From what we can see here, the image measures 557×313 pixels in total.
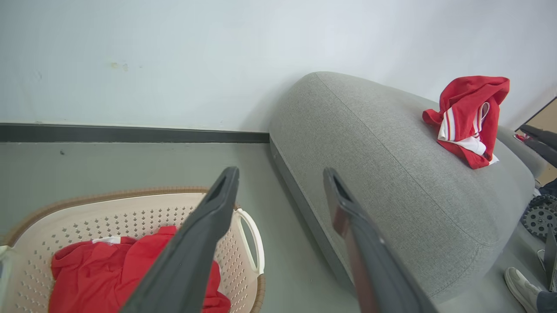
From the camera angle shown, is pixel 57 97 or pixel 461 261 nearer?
pixel 461 261

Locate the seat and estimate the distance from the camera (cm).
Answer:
(391, 183), 36.3 cm

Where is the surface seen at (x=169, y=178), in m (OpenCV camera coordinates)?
(-0.274, 0.030, 0.519)

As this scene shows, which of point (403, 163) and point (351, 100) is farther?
point (351, 100)

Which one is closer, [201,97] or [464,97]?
[464,97]

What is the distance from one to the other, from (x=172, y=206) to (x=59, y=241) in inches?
6.17

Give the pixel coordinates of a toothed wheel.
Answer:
[539, 215]

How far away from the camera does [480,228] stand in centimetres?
31.5

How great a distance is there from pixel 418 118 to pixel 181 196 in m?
0.542

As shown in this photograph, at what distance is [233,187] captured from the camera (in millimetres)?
96

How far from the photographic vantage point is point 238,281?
0.367 m

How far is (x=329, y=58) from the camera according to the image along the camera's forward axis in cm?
60.6

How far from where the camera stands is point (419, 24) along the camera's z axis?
0.631 m

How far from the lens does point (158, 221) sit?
0.381 m

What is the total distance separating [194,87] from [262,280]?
45.4 cm

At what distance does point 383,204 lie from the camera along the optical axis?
1.204 ft

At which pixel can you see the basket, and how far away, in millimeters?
(143, 213), 350 millimeters

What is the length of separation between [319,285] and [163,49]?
2.078 ft

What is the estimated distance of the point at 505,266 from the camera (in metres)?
0.882

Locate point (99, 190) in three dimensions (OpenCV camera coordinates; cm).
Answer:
(-37.9, 4.9, 42.9)
